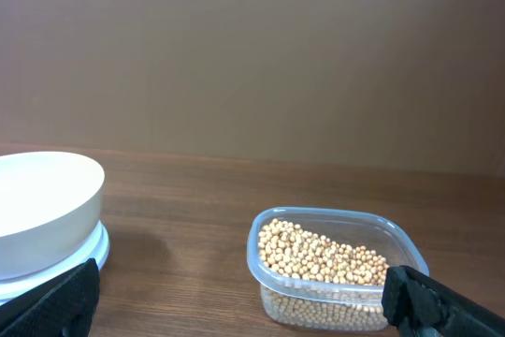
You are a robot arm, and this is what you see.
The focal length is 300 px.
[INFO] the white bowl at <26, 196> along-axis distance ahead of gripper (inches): 10
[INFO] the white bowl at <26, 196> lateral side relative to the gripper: left
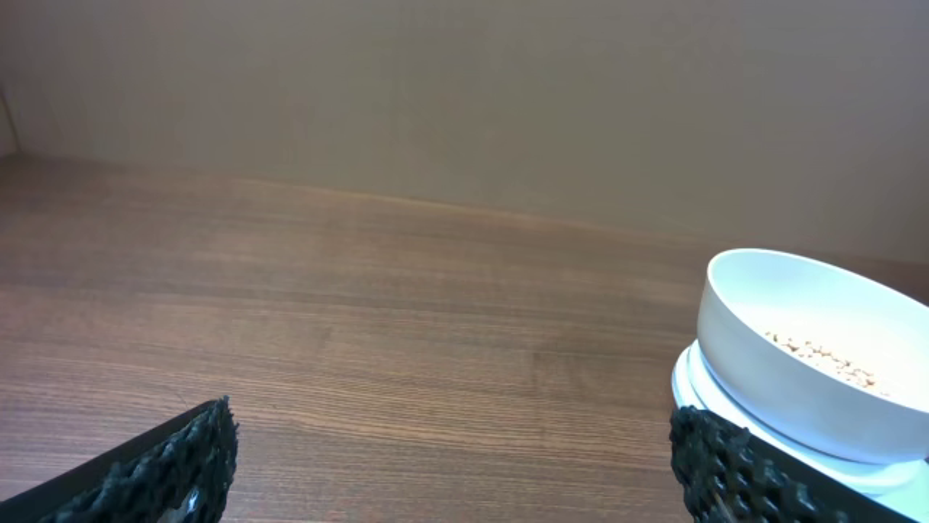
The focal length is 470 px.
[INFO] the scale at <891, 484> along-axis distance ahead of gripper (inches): 5
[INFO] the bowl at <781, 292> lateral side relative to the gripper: right
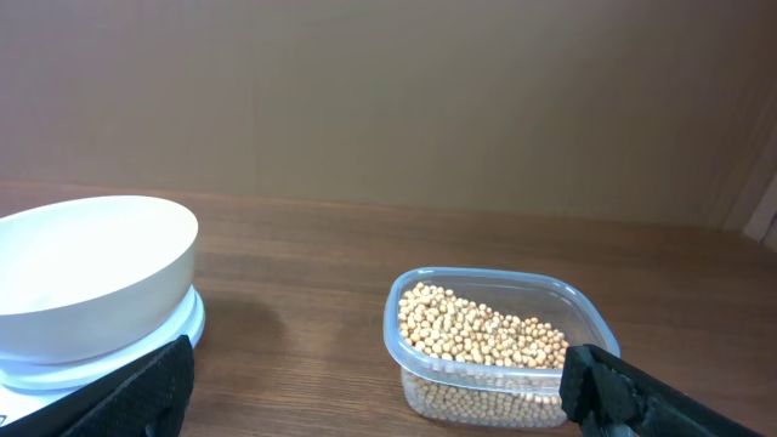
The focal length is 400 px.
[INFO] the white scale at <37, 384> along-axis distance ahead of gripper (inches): 5
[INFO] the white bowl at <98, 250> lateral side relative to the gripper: left
